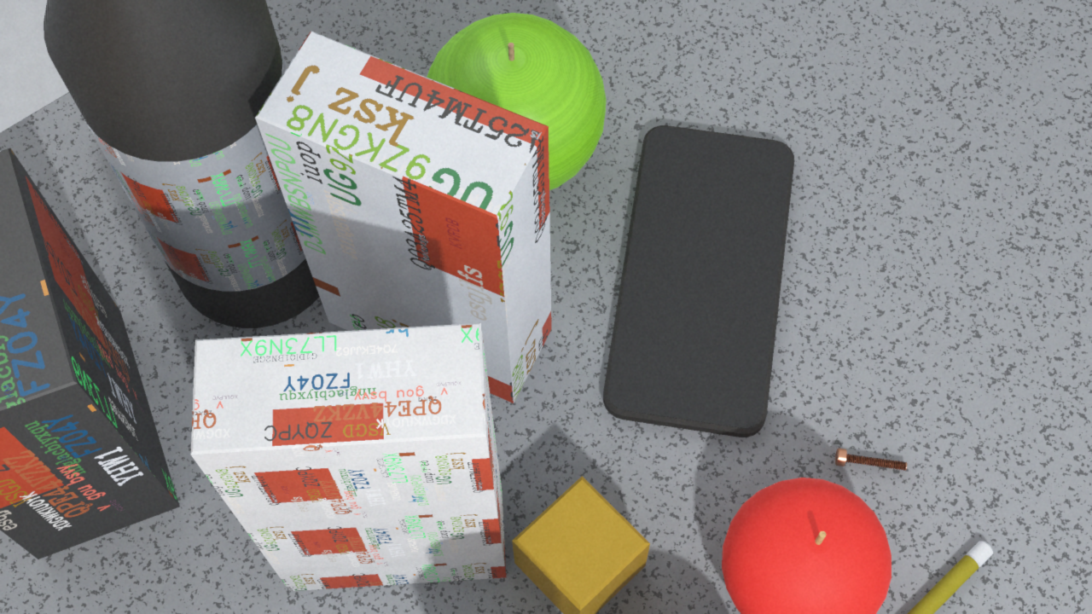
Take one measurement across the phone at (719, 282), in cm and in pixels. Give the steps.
True size ~ 7.1 cm
Opposite edges: (622, 268), (779, 292)
Size in pixels = sqrt((779 - 622)**2 + (292 - 268)**2) = 159 px
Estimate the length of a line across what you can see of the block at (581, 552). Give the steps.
True size ~ 4.6 cm
Opposite edges: (542, 512), (619, 591)
Size in pixels = sqrt((619 - 542)**2 + (591 - 512)**2) = 110 px
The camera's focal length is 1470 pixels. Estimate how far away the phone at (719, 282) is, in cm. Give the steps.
Depth = focal length * true size / size in pixels = 1470 * 7.1 / 159 = 65.6 cm
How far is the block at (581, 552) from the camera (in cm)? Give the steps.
Depth = focal length * true size / size in pixels = 1470 * 4.6 / 110 = 61.5 cm
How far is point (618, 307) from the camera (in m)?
0.66
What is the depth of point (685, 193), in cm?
67.7
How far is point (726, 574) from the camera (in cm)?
57.7
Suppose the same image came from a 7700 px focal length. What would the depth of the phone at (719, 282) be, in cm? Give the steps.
Depth = focal length * true size / size in pixels = 7700 * 7.1 / 159 = 343.8 cm
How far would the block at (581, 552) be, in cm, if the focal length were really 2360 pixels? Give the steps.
Depth = focal length * true size / size in pixels = 2360 * 4.6 / 110 = 98.7 cm
